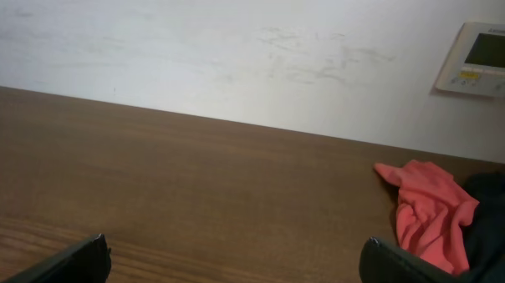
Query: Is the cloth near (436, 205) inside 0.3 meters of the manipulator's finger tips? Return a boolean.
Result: false
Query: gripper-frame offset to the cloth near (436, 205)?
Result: 0.292 meters right / 0.166 meters down / 0.252 meters forward
